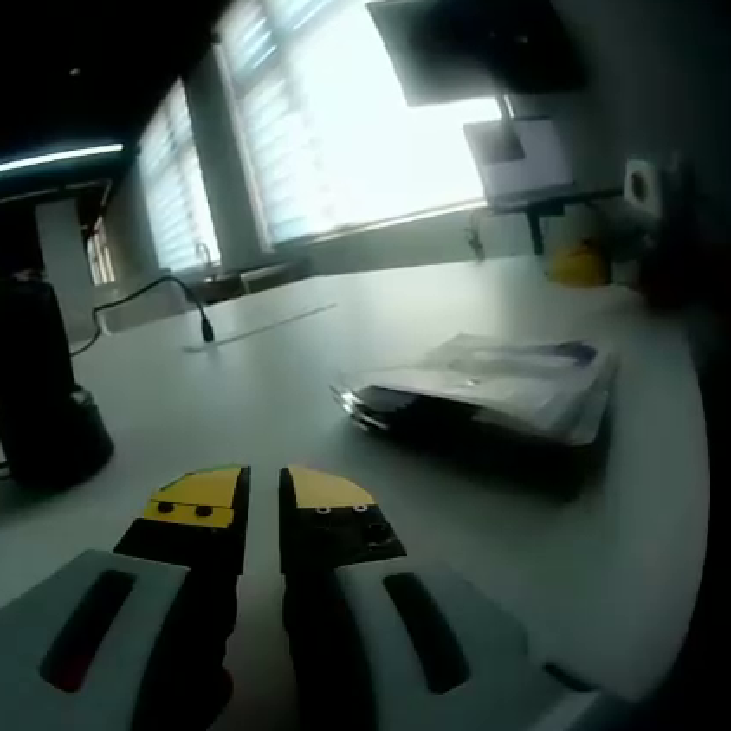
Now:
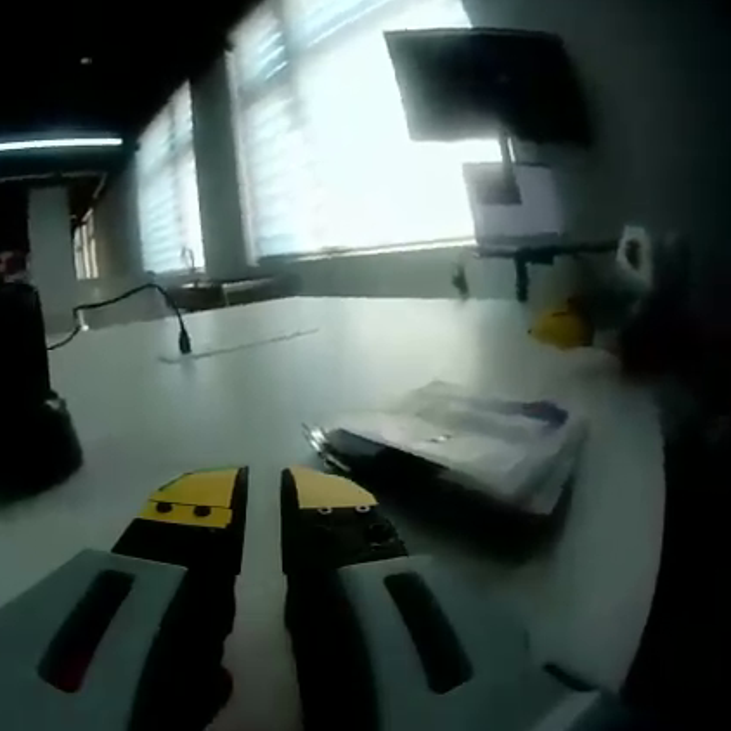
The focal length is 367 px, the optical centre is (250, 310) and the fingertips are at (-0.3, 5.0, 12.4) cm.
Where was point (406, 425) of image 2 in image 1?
[436, 375]
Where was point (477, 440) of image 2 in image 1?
[508, 381]
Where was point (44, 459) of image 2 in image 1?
[74, 454]
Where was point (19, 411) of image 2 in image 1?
[45, 408]
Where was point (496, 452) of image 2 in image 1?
[529, 391]
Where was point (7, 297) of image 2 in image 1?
[22, 296]
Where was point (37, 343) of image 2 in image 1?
[57, 340]
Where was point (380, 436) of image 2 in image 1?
[412, 386]
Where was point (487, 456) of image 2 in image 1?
[521, 394]
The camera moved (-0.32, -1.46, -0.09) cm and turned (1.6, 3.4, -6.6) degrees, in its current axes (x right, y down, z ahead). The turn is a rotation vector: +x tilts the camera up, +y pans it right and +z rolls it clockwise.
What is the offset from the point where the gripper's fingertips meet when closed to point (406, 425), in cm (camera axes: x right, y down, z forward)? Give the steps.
Same point in image 1: (436, 375)
Lens distortion: too large to triangulate
Depth by eye: about 21.5 cm
Right of the camera: about 10.1 cm
Down from the camera: about 7.5 cm
From the fingertips = (right, down, depth) - fingertips = (10.1, 7.5, 21.5) - (-0.3, 5.0, 12.4) = (10.4, 2.5, 9.1) cm
Between the fingers? no
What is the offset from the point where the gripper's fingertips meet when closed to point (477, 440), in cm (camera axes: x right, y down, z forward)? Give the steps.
Same point in image 1: (508, 381)
Lens distortion: too large to triangulate
Depth by eye: about 17.2 cm
Right of the camera: about 13.0 cm
Down from the camera: about 7.5 cm
From the fingertips = (right, down, depth) - fingertips = (13.0, 7.5, 17.2) - (-0.3, 5.0, 12.4) = (13.3, 2.5, 4.8) cm
Between the fingers? no
